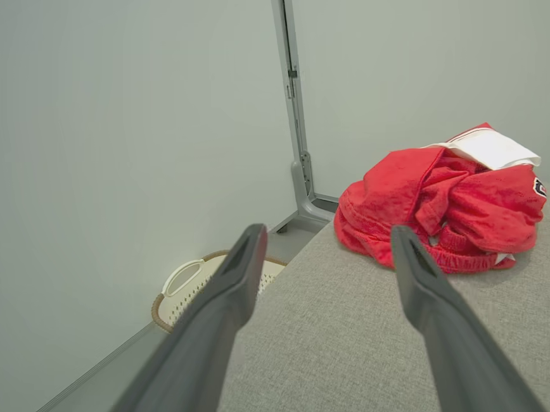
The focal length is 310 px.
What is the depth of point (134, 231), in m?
0.581
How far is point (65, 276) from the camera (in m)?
0.501
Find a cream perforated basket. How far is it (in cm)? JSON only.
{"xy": [176, 296], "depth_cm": 66.9}
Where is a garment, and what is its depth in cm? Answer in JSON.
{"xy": [469, 206], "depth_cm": 28.3}
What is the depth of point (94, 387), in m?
0.566
